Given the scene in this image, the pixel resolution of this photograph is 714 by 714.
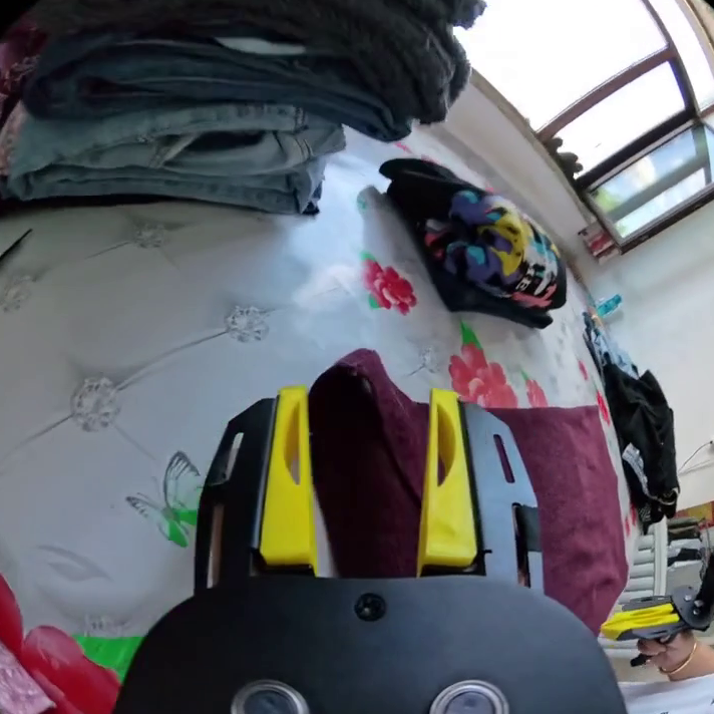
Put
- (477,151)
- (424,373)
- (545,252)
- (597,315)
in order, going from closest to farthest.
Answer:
(424,373) < (545,252) < (477,151) < (597,315)

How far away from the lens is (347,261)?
293 millimetres

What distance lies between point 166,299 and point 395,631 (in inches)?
8.51

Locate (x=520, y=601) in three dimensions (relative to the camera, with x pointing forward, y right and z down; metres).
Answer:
(0.038, 0.034, 0.050)

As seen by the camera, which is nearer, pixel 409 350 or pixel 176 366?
pixel 176 366

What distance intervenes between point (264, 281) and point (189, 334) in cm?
7.8

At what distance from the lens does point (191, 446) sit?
0.467 feet

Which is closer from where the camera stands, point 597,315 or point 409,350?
point 409,350

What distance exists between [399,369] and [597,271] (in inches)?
87.68

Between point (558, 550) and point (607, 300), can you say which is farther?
point (607, 300)

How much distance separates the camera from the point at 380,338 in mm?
265

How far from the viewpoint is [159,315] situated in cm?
16.5

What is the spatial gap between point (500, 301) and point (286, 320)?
331 millimetres

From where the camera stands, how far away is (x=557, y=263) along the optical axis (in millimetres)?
374

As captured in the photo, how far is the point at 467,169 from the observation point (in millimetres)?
1020

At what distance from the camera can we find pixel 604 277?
1.51 m

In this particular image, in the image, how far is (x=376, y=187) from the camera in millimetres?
430

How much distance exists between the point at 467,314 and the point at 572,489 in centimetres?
32.1

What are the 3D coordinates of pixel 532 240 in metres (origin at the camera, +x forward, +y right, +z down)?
(0.314, 0.228, -0.160)

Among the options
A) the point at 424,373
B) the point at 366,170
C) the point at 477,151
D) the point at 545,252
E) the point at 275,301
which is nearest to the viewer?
the point at 275,301

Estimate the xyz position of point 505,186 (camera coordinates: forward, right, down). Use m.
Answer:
(1.279, 0.793, -0.965)

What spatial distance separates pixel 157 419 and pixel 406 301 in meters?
0.27

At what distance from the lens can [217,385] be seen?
16.8cm
